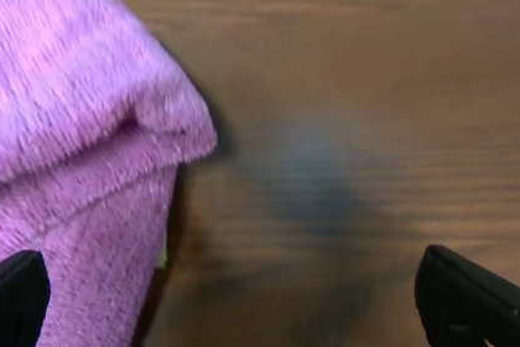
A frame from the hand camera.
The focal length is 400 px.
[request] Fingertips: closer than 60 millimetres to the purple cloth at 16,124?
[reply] no
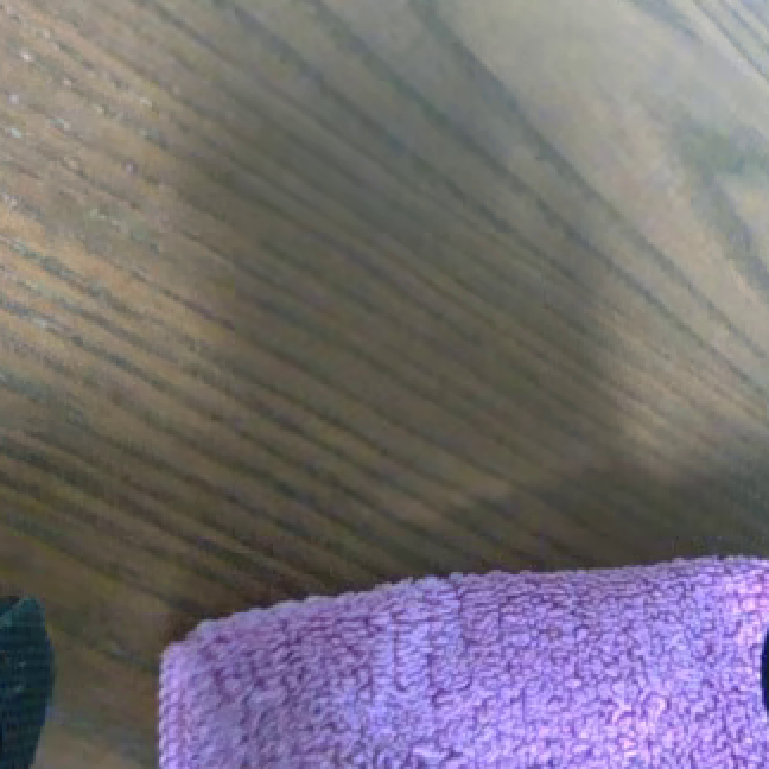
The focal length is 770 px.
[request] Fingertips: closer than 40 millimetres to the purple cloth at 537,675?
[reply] no
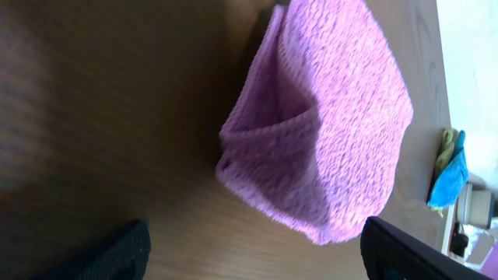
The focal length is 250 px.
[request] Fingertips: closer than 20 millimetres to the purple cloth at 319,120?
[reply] no
